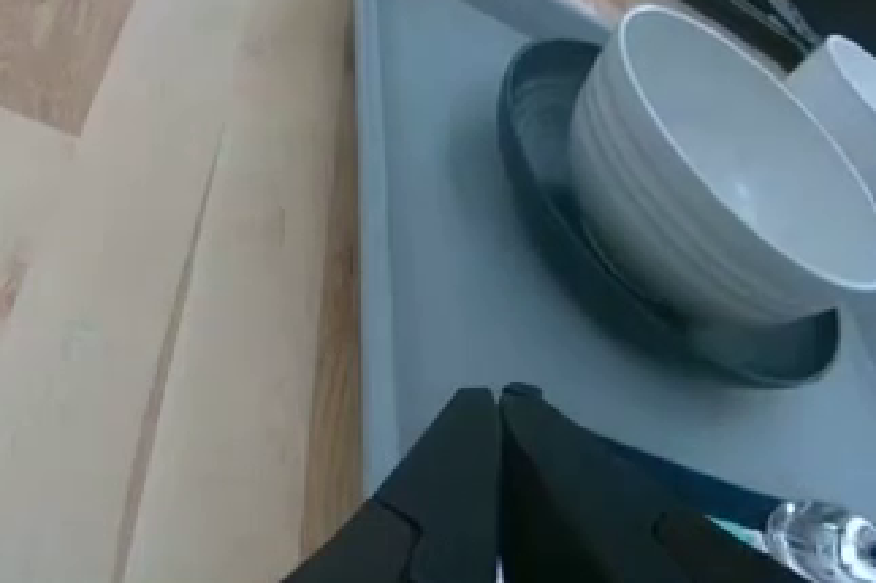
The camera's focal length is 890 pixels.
If someone blew on the white cup from the side facing away from the middle of the photo, which way would it drift in the image, right or left?
Answer:
Left
Imagine wiping the image blank with a sideways stroke beginning at the left border. Does the white cup vanish ahead of the centre point?
Answer:
No
